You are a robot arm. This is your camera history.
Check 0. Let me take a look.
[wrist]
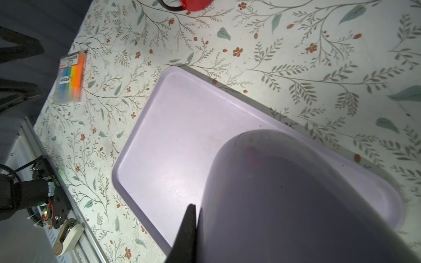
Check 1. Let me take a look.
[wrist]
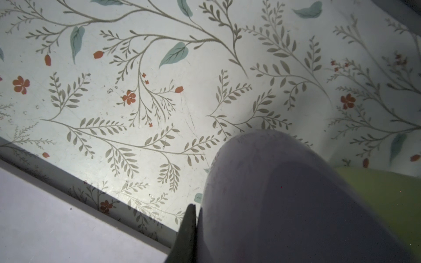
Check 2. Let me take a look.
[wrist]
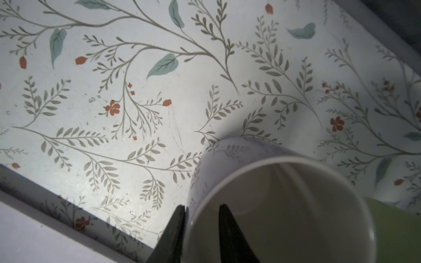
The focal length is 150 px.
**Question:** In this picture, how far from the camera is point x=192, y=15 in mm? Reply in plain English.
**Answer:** The scene depth at point x=192, y=15 is 134mm.

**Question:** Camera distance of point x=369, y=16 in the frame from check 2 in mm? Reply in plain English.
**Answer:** From the lens, point x=369, y=16 in the frame from check 2 is about 150mm away.

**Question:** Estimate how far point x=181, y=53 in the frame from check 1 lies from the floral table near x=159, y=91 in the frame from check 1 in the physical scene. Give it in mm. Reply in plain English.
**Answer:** Straight-line distance, the floral table near x=159, y=91 in the frame from check 1 to point x=181, y=53 in the frame from check 1: 41mm.

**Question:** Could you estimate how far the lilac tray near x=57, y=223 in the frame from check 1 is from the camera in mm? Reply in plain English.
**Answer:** The lilac tray near x=57, y=223 in the frame from check 1 sits 159mm from the camera.

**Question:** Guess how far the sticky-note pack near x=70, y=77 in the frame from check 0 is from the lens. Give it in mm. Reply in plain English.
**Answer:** From where the picture was taken, the sticky-note pack near x=70, y=77 in the frame from check 0 is about 416mm away.

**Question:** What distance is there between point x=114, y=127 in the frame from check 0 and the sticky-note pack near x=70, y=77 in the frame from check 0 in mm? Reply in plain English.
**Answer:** Point x=114, y=127 in the frame from check 0 and the sticky-note pack near x=70, y=77 in the frame from check 0 sit about 220mm from each other.

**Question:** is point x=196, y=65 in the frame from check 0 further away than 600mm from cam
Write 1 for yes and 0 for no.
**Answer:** 0

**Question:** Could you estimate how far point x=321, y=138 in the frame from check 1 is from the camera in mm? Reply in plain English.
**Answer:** By my estimate, point x=321, y=138 in the frame from check 1 is 153mm from the camera.

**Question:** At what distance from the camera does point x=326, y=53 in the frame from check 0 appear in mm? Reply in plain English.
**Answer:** Point x=326, y=53 in the frame from check 0 lies at roughly 206mm from the camera.

